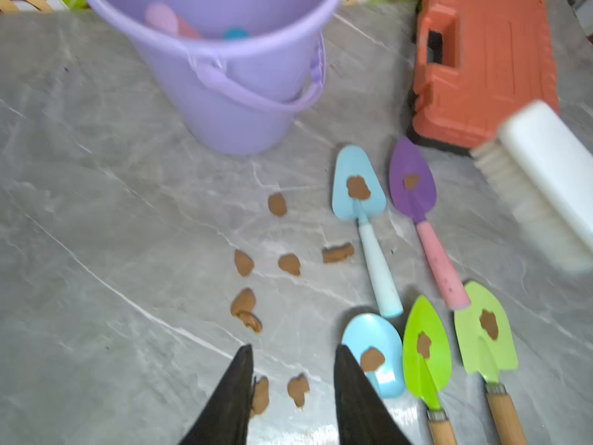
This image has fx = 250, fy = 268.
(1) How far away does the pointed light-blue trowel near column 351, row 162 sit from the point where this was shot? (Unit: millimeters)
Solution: 331 millimeters.
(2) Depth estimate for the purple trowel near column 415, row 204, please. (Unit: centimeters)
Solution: About 33.8 centimeters from the camera.
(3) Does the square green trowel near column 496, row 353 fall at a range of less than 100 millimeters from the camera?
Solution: No
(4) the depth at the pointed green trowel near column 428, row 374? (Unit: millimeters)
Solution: About 290 millimeters.
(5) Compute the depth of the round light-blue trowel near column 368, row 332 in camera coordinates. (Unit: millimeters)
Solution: Roughly 288 millimeters.
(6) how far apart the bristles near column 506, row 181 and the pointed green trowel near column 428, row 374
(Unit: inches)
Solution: About 9.4 inches apart.
